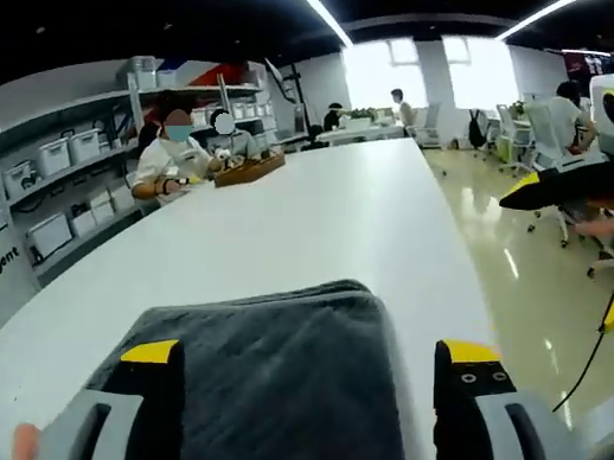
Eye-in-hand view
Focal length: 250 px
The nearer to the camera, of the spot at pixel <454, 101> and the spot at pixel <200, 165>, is the spot at pixel <200, 165>.
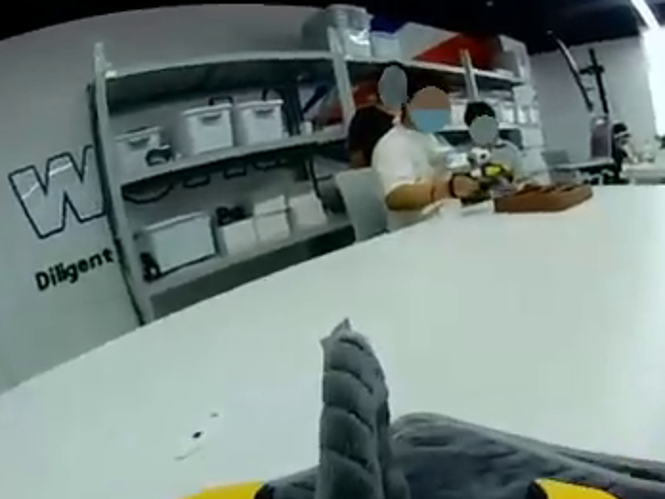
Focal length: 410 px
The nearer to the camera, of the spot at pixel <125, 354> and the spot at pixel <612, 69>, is the spot at pixel <125, 354>.
